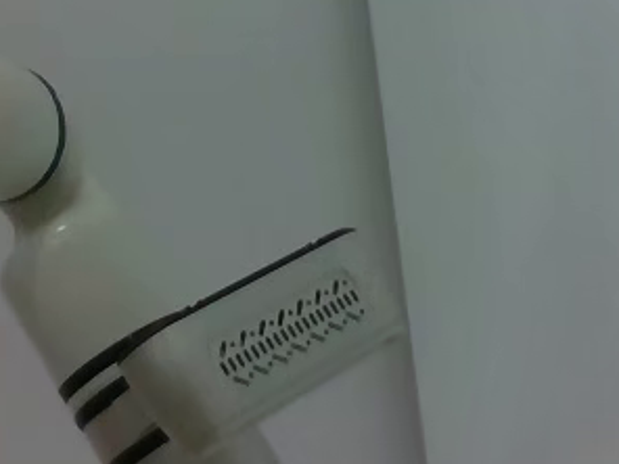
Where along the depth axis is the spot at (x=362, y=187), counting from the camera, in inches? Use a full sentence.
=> From the viewpoint of this photo, the spot at (x=362, y=187) is 42.0 in away.
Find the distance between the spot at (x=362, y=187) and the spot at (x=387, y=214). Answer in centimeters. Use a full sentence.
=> From the spot at (x=362, y=187) to the spot at (x=387, y=214) it is 3.3 cm.
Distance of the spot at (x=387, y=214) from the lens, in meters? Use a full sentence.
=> The distance from the camera to the spot at (x=387, y=214) is 1.075 m.
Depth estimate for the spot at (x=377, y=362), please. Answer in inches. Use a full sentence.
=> The spot at (x=377, y=362) sits 41.8 in from the camera.
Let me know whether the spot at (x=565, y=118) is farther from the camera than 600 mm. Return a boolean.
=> true
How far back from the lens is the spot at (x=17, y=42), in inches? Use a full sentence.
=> The distance from the camera to the spot at (x=17, y=42) is 37.3 in.
